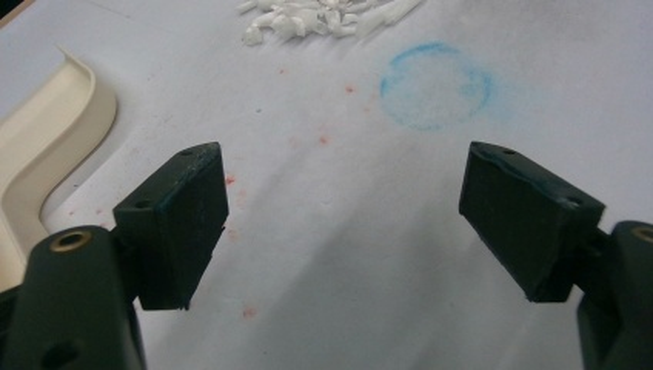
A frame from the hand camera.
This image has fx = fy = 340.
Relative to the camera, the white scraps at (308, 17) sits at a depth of 19 centimetres.
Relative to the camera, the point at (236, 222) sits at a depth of 14 centimetres.
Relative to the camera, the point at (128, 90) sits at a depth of 20 centimetres.
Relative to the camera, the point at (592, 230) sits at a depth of 7 centimetres.
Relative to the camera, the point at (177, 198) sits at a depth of 8 centimetres.
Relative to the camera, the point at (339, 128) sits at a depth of 15 centimetres.
